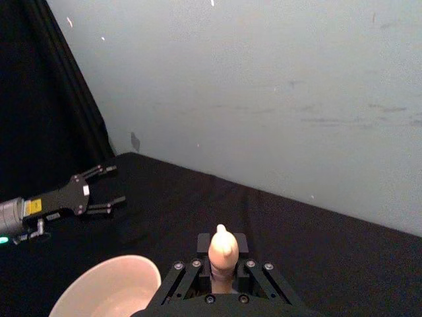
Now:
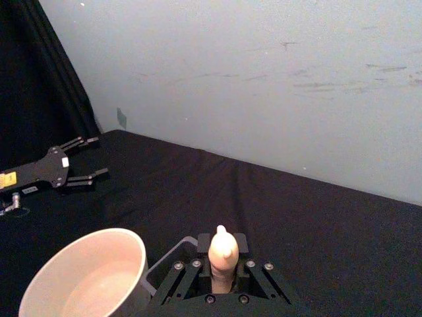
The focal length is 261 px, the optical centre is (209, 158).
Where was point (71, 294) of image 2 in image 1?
out of view
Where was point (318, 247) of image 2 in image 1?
[326, 278]
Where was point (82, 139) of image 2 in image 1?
[101, 167]
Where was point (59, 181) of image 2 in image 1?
[80, 209]
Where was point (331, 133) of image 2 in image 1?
[337, 164]
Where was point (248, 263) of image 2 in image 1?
on the gripper
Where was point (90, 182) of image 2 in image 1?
[109, 210]
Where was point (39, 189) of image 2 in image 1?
[62, 216]
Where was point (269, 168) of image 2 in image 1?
[278, 196]
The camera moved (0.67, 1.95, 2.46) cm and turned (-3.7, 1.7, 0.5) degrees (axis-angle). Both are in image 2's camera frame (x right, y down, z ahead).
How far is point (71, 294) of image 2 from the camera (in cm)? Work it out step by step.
Same point in image 1: out of view, so can't triangulate
Estimated depth ≈ 30.9 cm
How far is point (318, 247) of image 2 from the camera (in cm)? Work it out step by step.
Same point in image 1: (326, 278)
Lens distortion: small
Corrected for the turn = (326, 278) rotated by (3.7, -1.7, -0.5) degrees = (315, 256)
Disparity in y = 256 - 247 = 9 px, too small to triangulate
Estimated depth ≈ 32.1 cm
